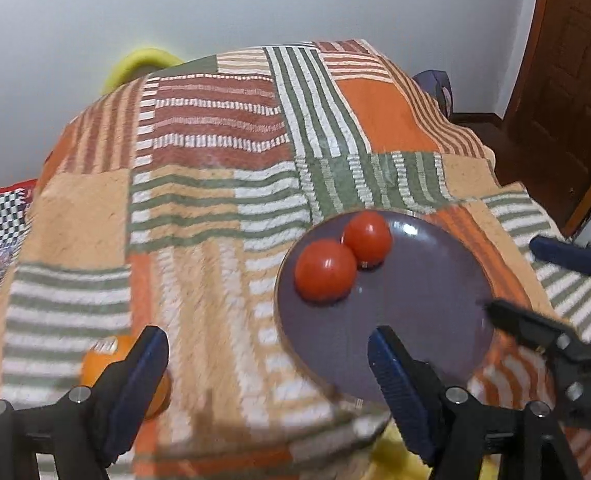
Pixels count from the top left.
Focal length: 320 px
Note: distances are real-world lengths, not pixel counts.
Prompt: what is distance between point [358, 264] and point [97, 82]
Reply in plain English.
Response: The real-world distance between point [358, 264] and point [97, 82] is approximately 116.9 centimeters.

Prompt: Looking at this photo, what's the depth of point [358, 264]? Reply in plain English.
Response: The distance from the camera to point [358, 264] is 27.4 centimeters.

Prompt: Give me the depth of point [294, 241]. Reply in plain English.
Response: Point [294, 241] sits 30.3 centimeters from the camera.

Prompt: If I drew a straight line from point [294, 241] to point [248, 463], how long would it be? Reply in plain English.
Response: distance from point [294, 241] to point [248, 463] is roughly 20.0 centimeters

